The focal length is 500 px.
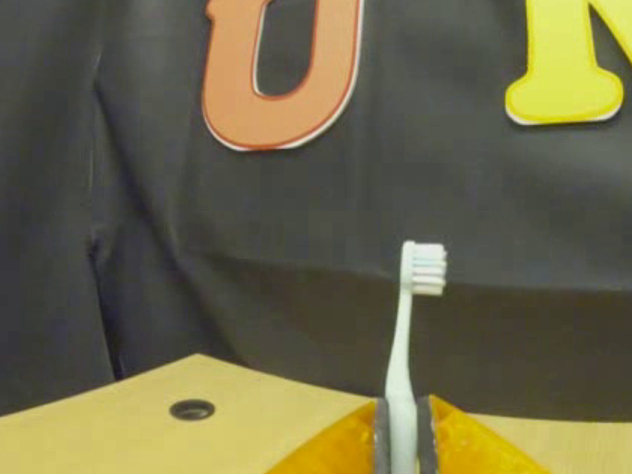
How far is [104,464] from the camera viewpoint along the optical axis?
0.422 metres

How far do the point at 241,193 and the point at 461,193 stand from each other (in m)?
0.318

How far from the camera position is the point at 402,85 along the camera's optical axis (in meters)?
0.496

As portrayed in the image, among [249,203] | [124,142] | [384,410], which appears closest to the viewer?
[384,410]

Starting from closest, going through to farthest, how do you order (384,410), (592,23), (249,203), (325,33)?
1. (384,410)
2. (592,23)
3. (325,33)
4. (249,203)

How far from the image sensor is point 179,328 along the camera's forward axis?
31.00 inches

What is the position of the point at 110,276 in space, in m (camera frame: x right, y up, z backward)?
(-0.393, -0.091, -0.859)

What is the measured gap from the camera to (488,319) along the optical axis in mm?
462

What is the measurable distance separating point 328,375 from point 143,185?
451 mm

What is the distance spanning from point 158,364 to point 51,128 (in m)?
0.525

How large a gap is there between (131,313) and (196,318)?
0.189 m

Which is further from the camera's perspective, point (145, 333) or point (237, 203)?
point (145, 333)

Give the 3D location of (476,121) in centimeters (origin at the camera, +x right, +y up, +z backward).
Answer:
(15.8, 13.1, -44.9)

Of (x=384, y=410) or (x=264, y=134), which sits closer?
(x=384, y=410)

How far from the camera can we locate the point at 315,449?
11.6 cm

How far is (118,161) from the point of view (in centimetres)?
81.6

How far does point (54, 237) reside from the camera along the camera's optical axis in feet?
2.652

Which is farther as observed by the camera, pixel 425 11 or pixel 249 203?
pixel 249 203

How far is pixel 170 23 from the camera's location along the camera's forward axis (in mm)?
736

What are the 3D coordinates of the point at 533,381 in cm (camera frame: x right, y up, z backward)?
(21.6, -17.7, -44.5)

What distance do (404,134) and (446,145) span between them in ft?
0.168

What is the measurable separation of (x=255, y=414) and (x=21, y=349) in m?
0.525

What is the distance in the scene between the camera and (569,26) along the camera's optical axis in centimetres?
37.5
